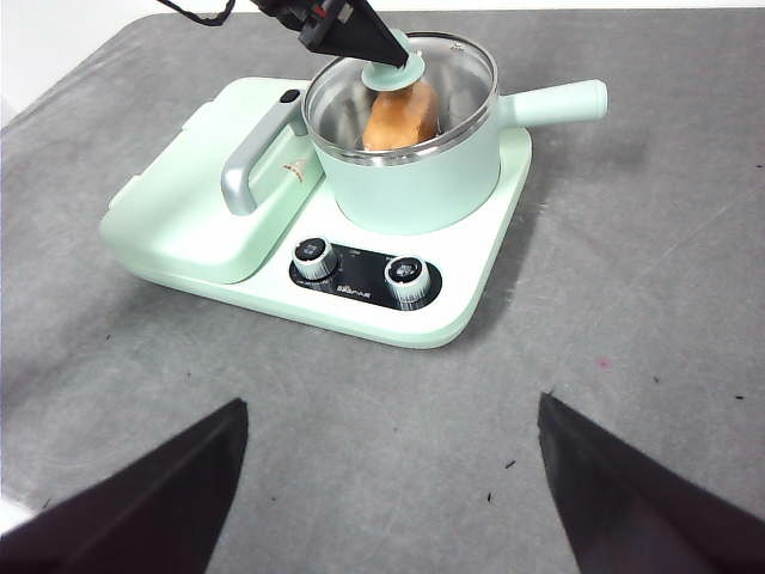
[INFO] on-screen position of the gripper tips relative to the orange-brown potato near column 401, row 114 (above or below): below
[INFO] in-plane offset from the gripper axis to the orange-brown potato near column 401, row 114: 0.7 cm to the right and 4.4 cm up
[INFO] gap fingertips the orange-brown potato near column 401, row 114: 33.9 cm
